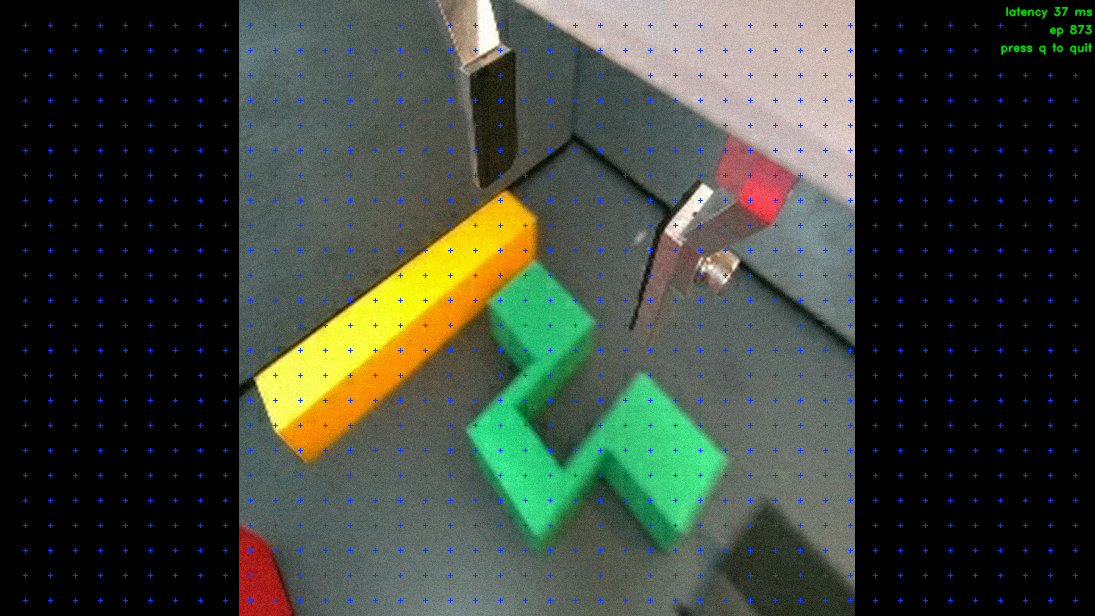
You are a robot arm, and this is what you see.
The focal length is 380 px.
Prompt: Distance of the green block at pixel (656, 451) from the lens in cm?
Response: About 21.4 centimeters.

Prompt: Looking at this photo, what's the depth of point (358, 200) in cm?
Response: About 29.2 centimeters.

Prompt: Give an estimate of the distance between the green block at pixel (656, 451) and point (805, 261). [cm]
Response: About 18.7 centimeters.

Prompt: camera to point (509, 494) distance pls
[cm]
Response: About 20.2 centimeters.

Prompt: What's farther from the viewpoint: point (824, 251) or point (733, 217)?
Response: Point (824, 251).

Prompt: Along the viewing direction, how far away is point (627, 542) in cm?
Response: About 21.8 centimeters.

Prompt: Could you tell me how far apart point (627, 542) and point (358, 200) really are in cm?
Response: About 26.5 centimeters.

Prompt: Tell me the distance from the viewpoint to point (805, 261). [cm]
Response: About 29.4 centimeters.

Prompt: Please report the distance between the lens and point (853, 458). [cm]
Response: About 24.3 centimeters.

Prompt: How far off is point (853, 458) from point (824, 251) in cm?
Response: About 11.6 centimeters.

